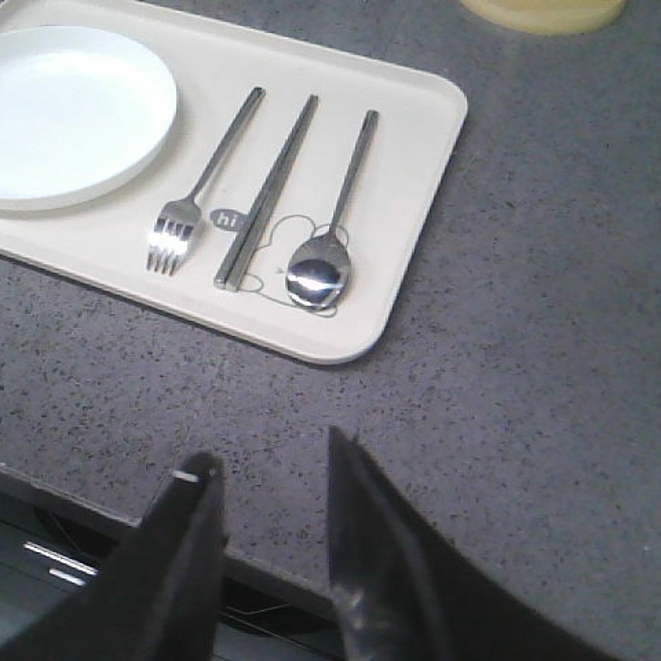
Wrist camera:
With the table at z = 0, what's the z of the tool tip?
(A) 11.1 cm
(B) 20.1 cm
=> (B) 20.1 cm
